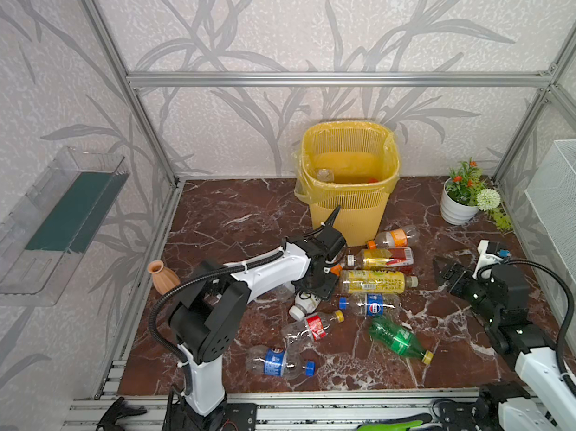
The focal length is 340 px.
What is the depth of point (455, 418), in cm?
75.0
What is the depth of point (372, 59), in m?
0.939
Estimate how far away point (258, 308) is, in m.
0.923
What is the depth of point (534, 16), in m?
0.859
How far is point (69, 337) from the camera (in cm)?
77.7
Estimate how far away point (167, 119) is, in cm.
107.6
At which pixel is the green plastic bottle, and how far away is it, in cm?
(401, 339), 81.2 cm
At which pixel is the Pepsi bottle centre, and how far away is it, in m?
(366, 304), 0.871 m
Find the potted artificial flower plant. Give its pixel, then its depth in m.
(467, 191), 1.000 m
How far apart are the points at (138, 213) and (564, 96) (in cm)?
128.1
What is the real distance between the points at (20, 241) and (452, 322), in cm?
98.0
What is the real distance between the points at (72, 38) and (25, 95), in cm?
20.9
